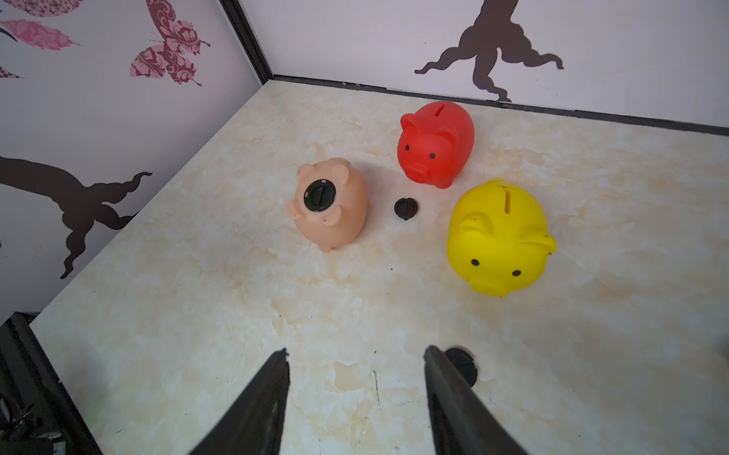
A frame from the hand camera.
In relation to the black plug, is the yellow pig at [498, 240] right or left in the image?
right
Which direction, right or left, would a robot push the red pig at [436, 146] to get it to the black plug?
left
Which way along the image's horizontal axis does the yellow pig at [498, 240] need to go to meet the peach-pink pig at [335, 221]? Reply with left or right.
left
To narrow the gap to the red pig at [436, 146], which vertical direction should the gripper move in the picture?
up
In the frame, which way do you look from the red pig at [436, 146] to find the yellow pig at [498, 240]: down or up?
down
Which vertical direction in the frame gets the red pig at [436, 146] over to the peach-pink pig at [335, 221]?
down
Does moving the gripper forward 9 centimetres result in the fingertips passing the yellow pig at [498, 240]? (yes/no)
No
